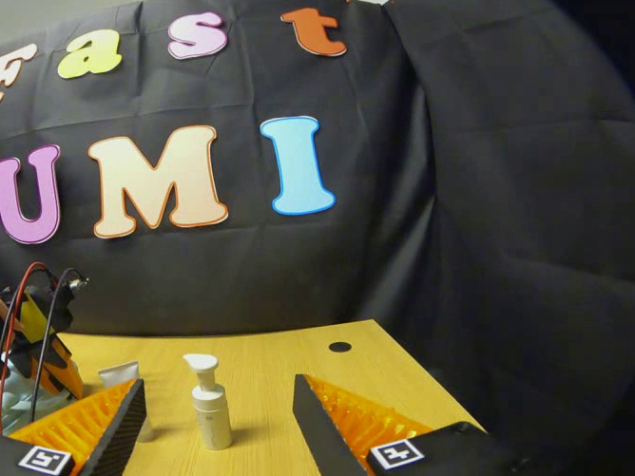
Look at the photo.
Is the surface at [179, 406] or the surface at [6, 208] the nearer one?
surface at [179, 406]

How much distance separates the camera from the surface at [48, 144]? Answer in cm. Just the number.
60.9

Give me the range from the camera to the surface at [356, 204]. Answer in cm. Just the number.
84.9

